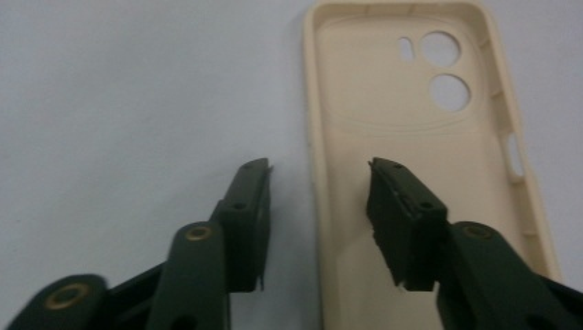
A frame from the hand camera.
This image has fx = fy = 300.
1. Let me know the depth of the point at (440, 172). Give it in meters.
0.121m.
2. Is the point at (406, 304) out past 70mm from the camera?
Yes.
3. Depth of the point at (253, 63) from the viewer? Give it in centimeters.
12.7cm.
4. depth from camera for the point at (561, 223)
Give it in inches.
4.7in.
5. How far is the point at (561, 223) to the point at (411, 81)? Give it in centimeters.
8.2cm.
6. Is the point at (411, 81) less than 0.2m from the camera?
Yes.
